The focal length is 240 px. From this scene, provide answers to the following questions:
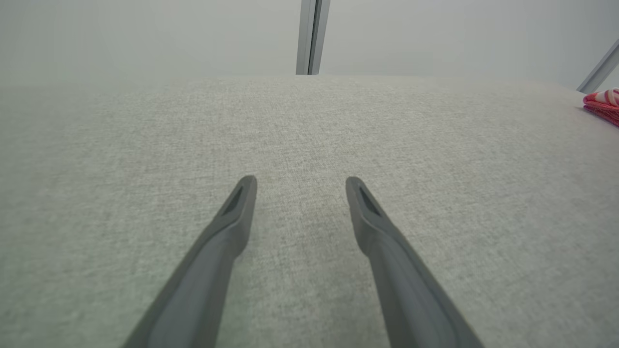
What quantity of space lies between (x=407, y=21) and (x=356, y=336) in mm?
647

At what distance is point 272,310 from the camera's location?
8.2 cm

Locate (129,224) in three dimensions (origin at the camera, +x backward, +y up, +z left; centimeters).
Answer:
(-9.9, -2.4, 7.7)

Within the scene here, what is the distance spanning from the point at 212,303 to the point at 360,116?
164 millimetres

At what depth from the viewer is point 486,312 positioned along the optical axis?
88 millimetres

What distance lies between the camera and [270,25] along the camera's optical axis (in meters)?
0.47

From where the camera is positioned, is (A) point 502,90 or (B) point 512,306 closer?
(B) point 512,306

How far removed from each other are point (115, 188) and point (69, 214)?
2.0cm

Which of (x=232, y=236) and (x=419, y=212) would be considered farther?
(x=419, y=212)

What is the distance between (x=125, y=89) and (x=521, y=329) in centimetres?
29.2

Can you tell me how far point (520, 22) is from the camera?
1.950 feet

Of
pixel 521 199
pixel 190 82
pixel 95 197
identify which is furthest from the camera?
pixel 190 82

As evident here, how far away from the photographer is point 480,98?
256 mm

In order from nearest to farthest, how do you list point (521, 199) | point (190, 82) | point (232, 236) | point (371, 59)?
point (232, 236) < point (521, 199) < point (190, 82) < point (371, 59)

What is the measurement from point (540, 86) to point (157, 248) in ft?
1.69

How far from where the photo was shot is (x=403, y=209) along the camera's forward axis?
12.0 cm

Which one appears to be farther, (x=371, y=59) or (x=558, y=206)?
(x=371, y=59)

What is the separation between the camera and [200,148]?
14.1cm

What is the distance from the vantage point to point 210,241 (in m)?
0.07

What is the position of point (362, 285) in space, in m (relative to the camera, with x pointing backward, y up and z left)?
(-0.091, -0.046, -0.021)

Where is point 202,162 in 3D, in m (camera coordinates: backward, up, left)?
(-0.132, 0.003, 0.060)

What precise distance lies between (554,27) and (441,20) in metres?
0.38

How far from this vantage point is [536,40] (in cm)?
63.5
